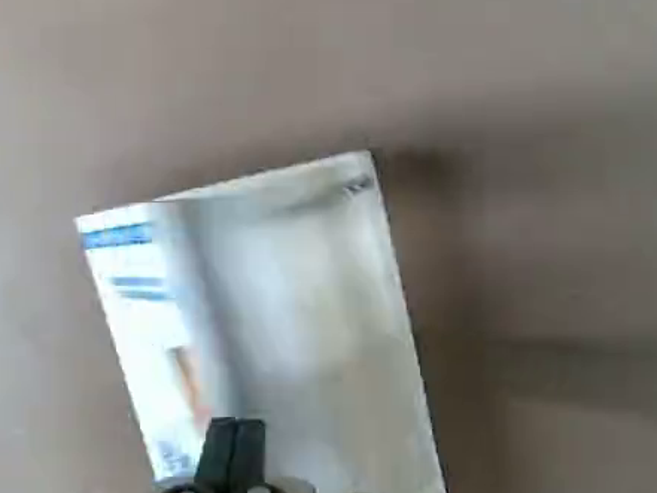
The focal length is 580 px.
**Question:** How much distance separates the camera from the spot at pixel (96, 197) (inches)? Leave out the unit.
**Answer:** 11.9

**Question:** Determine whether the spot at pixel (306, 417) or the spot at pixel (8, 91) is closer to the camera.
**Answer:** spot at pixel (306, 417)

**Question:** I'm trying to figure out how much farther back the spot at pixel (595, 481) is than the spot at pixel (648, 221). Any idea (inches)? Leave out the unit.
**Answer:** 1.1

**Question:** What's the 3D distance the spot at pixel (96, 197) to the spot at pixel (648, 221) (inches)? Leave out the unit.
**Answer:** 10.0

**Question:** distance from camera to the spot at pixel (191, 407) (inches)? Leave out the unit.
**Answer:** 7.9

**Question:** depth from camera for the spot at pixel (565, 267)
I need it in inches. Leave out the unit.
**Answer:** 7.3

